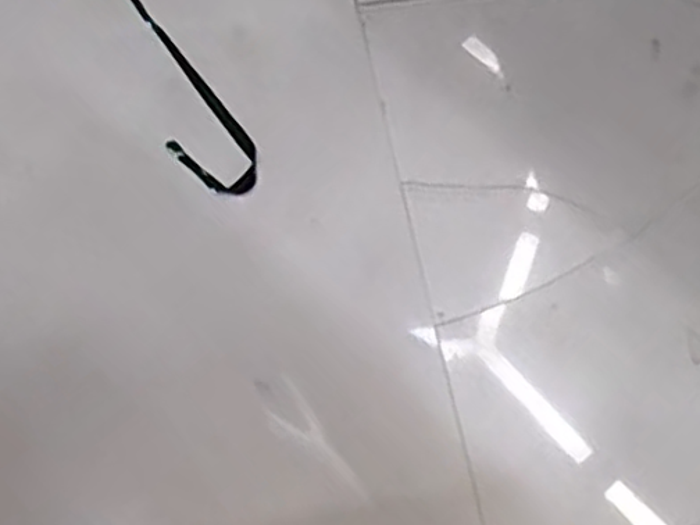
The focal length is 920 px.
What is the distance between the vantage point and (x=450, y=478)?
1.814ft

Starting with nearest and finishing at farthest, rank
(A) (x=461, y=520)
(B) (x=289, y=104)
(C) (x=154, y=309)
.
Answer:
(A) (x=461, y=520) → (C) (x=154, y=309) → (B) (x=289, y=104)

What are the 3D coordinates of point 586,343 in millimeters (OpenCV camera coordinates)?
(151, 52, 594)

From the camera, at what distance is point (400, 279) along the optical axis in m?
0.615

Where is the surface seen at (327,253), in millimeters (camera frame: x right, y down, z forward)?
(-16, -6, 629)

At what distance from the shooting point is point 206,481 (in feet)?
1.827

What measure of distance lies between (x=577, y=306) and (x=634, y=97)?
7.94 inches

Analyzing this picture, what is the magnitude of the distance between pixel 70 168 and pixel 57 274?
0.088 meters

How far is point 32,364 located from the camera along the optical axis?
1.937 feet

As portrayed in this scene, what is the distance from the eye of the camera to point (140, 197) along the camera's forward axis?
2.134 feet

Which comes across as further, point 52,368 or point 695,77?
point 695,77

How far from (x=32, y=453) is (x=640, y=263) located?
40.9 cm

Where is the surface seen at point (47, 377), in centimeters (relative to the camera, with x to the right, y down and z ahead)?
(-19.6, 7.4, 58.8)

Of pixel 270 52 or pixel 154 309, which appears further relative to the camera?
pixel 270 52

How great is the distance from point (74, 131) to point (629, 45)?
16.89 inches

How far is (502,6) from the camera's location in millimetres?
734

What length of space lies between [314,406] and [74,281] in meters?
0.188

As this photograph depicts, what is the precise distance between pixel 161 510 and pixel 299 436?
0.094m

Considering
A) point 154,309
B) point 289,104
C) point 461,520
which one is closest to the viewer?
point 461,520

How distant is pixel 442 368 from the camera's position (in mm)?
585

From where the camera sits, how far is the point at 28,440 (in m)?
0.569

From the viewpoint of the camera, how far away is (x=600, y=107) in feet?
2.343

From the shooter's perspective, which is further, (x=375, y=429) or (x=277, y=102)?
(x=277, y=102)
